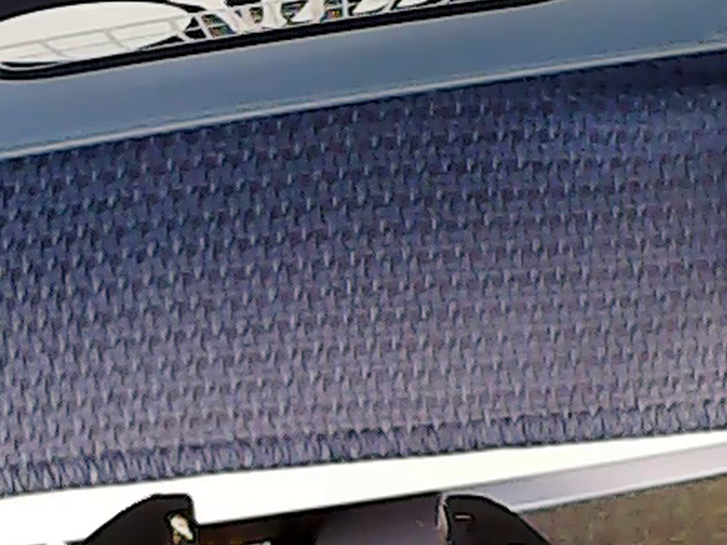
Query: Depth of the surface at (120, 267) from the viewer? Measure in centimeters. Roughly is fine. Reply in plain English.
Result: From the viewpoint of this photo, the surface at (120, 267) is 33cm away.
Query: How far from the camera would you say the surface at (106, 284) is? Measure in centimeters. Roughly is fine. Reply in plain English.
Result: The distance from the camera to the surface at (106, 284) is 33cm.
Query: Next, the distance between the surface at (106, 284) and the surface at (231, 178). Measure in centimeters. Roughly is fine. Reply in plain English.
Result: The surface at (231, 178) lies at a distance from the surface at (106, 284) of about 5cm.
Query: Say how far the surface at (117, 378) is from the surface at (337, 15). Measure in centimeters. Roughly is fine. Reply in plain English.
Result: The distance separating the surface at (117, 378) and the surface at (337, 15) is roughly 13cm.
Query: The surface at (117, 378) is how far from the camera? Measure in centimeters. Roughly is fine. Reply in plain English.
Result: The camera sees the surface at (117, 378) at a depth of 33cm.
